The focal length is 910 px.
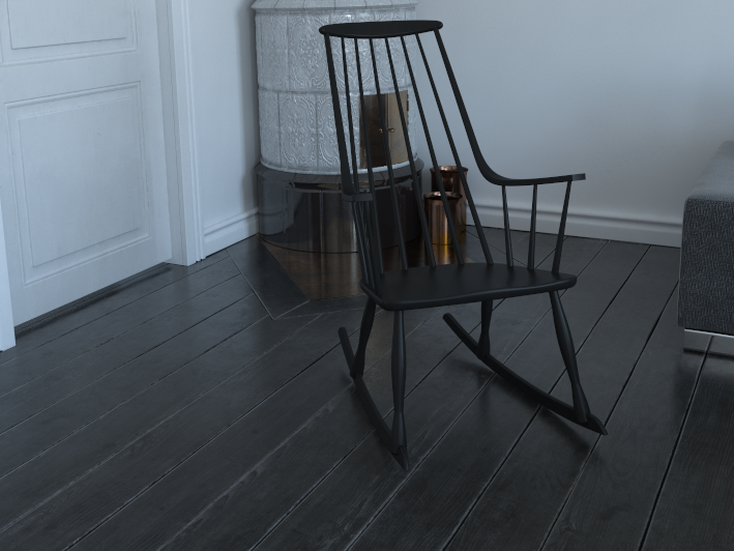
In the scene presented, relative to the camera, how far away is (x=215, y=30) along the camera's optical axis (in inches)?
147

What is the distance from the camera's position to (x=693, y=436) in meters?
2.36

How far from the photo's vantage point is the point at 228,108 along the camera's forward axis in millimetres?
3882

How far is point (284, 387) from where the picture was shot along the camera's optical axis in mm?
2632

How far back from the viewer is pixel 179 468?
2.21 m

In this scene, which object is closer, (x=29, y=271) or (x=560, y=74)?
(x=29, y=271)

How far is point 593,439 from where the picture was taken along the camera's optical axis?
2345mm

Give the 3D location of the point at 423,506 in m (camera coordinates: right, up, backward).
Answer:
(0.12, -0.50, -2.06)

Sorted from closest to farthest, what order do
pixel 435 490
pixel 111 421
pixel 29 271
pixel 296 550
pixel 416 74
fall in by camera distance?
pixel 296 550
pixel 435 490
pixel 111 421
pixel 29 271
pixel 416 74

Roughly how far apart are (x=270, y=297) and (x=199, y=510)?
54.1 inches

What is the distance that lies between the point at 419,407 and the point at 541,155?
1.88 metres

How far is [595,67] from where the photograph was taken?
12.6ft

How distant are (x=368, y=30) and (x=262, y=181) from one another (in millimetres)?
1406

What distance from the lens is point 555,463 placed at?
88.1 inches

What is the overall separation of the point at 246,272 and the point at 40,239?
86 cm

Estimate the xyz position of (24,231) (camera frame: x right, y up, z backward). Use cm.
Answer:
(-116, 15, -302)

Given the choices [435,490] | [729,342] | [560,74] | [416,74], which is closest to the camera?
[435,490]

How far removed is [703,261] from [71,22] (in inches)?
86.6

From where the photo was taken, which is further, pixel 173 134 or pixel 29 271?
pixel 173 134

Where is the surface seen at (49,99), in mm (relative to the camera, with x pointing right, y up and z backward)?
(-1086, 597, -3020)

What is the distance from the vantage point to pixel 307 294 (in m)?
3.38

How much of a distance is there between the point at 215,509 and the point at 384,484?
1.27ft

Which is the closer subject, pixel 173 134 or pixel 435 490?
pixel 435 490
